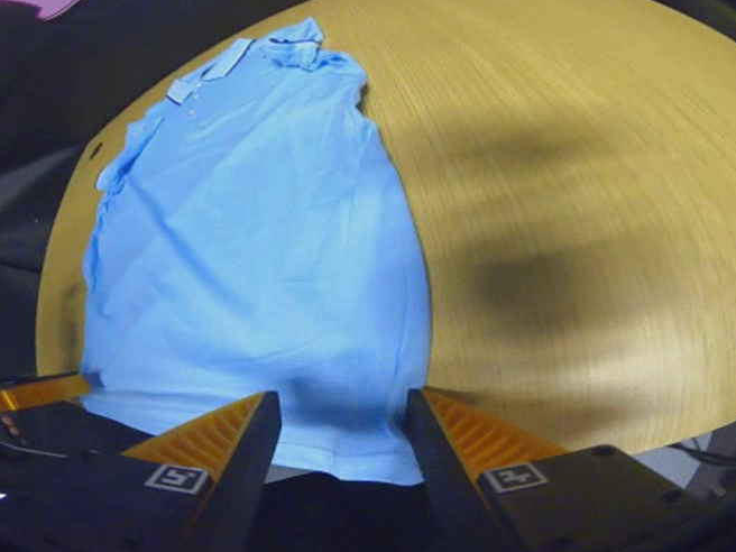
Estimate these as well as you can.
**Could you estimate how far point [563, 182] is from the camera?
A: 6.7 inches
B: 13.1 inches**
A

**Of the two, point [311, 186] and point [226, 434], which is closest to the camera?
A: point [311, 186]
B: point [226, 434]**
B

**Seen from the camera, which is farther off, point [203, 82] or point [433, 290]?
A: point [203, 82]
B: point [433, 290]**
A

